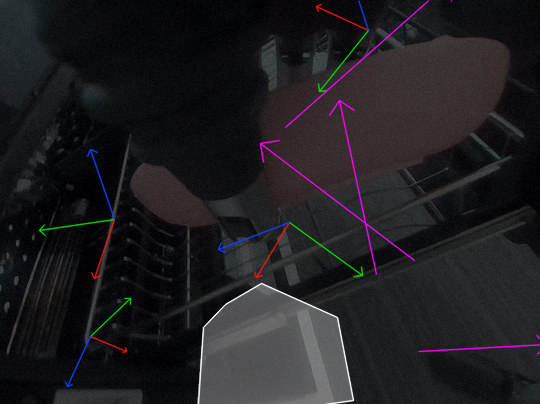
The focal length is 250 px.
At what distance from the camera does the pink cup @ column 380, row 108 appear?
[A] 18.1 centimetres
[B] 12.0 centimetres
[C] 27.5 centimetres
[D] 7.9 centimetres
D
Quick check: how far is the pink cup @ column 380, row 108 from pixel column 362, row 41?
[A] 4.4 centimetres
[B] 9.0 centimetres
A
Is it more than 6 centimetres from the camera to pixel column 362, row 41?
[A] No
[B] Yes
B
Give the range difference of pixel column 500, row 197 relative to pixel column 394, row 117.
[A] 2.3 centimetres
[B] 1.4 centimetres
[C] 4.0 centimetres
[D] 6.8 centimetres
D
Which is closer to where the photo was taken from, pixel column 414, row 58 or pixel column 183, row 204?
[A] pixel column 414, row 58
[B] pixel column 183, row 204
A
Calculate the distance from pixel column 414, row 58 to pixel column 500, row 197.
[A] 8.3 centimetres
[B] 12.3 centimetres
B
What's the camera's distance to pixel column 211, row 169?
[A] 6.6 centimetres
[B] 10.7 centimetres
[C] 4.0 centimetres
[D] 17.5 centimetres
A
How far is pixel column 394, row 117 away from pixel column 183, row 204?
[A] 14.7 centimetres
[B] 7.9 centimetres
B
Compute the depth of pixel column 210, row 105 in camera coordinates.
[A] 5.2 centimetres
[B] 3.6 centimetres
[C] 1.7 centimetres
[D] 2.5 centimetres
A
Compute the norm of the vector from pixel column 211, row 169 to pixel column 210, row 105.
1.8 centimetres.
